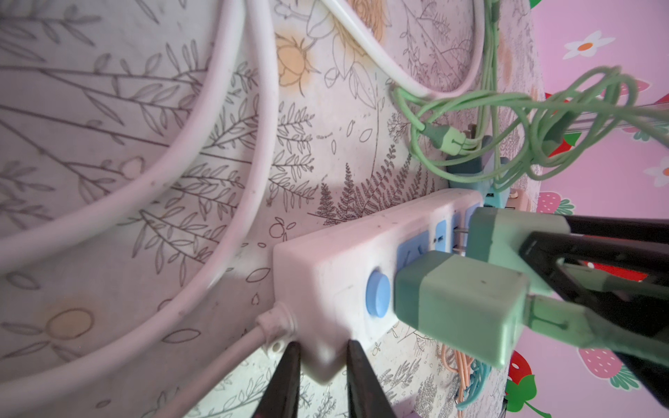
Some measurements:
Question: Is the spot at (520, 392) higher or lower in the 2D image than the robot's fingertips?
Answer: lower

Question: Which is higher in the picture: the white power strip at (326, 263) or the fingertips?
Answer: the white power strip at (326, 263)

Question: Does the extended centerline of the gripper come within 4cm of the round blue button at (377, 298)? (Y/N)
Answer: Y

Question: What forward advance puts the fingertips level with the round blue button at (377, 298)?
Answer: 1.0cm

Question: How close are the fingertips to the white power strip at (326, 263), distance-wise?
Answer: 3.8cm

